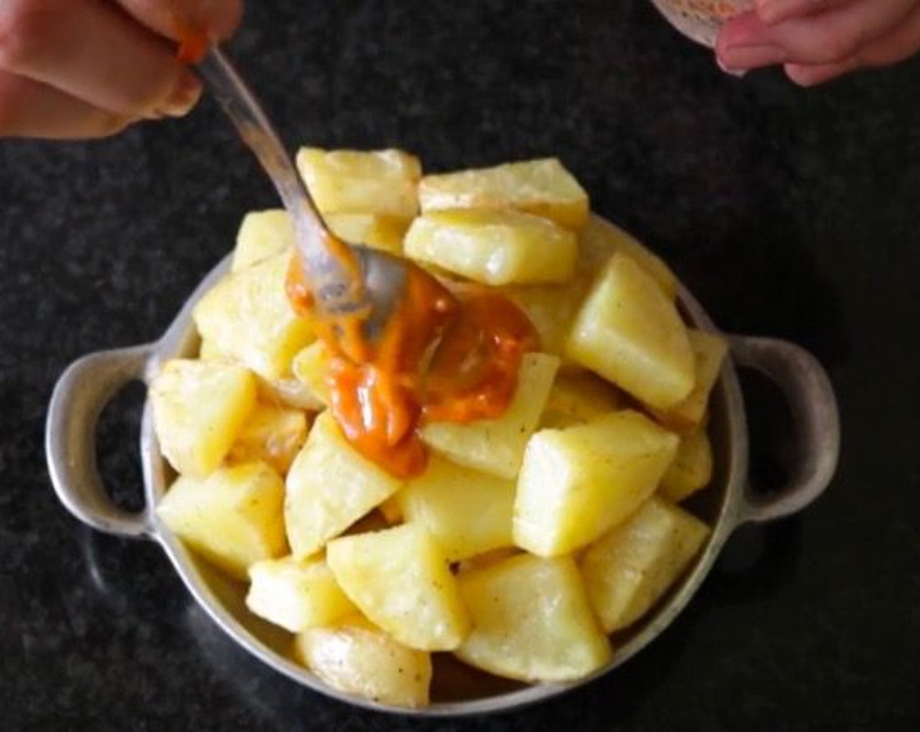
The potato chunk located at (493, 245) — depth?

67.5 cm

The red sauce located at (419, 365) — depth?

67.0 cm

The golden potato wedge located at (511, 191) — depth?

70.9 cm

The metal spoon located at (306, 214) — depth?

65.8 cm

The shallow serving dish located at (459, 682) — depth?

68.3 cm

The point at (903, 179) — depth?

79.0 cm

